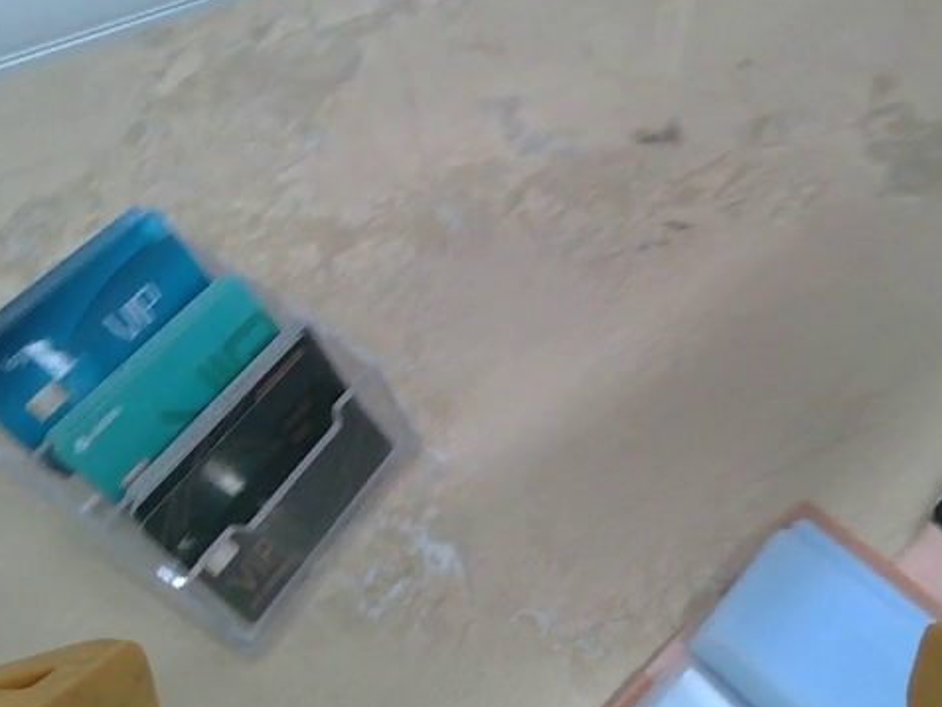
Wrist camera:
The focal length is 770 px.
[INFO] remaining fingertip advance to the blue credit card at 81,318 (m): 0.181
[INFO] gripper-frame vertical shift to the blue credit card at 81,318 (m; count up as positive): -0.026
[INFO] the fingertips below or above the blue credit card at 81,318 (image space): below
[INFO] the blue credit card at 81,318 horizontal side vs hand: left
